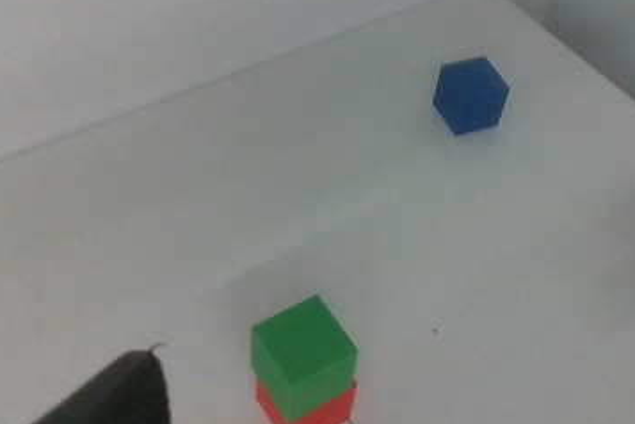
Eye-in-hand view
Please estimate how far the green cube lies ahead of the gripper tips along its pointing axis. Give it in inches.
13.0 inches
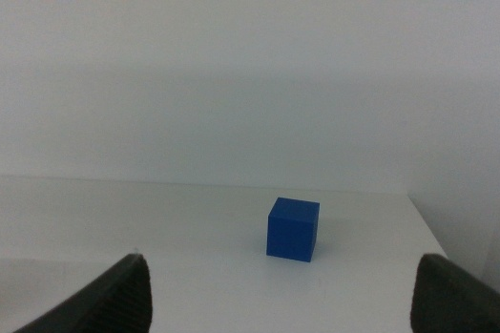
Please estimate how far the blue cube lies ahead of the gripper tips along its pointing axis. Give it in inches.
12.8 inches
